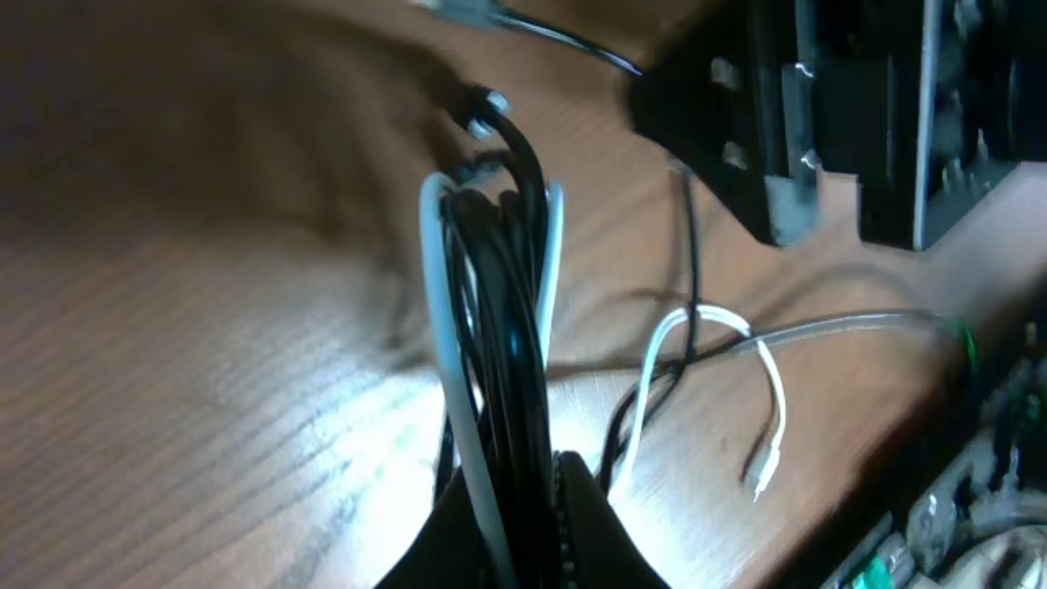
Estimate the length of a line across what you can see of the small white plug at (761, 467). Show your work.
Real size ~ 2.4 cm
Opposite edges: (750, 490), (772, 447)
Apparent size = sqrt((772 - 750)**2 + (490 - 447)**2) = 48 px
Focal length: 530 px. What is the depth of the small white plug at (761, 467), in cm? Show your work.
Depth = focal length * real size / apparent size = 530 * 2.4 / 48 = 26.5 cm
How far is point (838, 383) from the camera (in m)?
0.283
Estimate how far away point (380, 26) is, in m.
0.178
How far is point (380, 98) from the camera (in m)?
0.181
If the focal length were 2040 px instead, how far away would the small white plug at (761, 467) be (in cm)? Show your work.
Depth = focal length * real size / apparent size = 2040 * 2.4 / 48 = 102.0 cm
